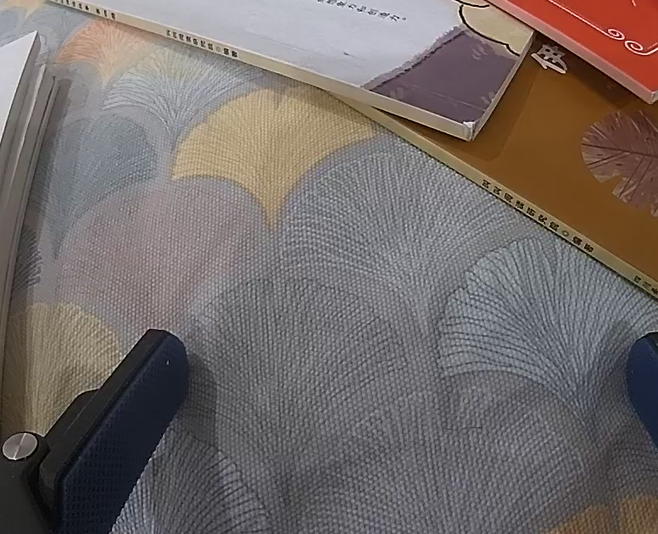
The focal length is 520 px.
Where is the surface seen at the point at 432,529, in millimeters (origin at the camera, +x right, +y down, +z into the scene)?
(19, 53, 93)

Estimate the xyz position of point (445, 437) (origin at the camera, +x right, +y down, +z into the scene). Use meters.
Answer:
(0.023, 0.036, 0.101)

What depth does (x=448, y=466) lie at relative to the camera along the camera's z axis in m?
0.098

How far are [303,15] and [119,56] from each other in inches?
2.85

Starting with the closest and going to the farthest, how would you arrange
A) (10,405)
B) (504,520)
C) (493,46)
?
(504,520) < (10,405) < (493,46)

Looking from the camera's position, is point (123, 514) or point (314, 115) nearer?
point (123, 514)

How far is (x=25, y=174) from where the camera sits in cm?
14.5

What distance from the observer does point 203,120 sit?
15.1 cm

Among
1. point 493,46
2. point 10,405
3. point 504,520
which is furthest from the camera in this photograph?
point 493,46

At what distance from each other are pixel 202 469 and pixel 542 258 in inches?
3.58

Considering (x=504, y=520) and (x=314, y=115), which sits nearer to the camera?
(x=504, y=520)

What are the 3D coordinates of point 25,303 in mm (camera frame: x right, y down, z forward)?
(-85, 13, 128)

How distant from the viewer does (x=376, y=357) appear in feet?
0.366

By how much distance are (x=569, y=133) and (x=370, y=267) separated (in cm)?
6.7

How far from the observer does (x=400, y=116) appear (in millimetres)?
133

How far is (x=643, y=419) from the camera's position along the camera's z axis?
9.2 cm

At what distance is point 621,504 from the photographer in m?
0.088

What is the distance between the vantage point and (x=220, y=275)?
12.5 cm

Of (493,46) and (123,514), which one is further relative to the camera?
(493,46)

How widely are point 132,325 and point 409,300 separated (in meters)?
0.067

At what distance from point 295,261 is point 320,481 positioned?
5.2cm

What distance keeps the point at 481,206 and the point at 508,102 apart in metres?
0.035

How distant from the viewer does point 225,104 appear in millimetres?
153
